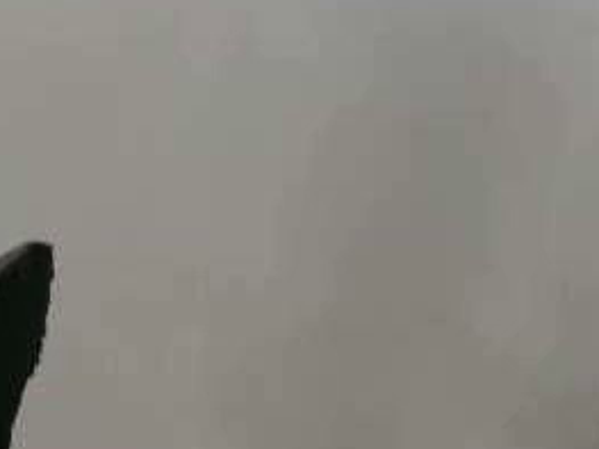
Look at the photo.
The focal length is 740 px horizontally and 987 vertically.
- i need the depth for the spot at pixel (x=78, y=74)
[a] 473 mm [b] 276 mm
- a
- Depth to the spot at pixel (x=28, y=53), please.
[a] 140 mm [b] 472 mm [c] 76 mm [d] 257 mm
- b
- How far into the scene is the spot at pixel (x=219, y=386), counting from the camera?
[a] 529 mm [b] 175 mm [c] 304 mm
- a
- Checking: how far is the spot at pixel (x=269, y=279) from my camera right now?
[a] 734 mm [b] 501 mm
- b
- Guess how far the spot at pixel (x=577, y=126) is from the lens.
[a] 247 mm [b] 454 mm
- b
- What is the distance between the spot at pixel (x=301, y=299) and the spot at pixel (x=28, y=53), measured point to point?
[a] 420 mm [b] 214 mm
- b
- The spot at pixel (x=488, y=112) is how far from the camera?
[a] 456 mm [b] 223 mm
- a
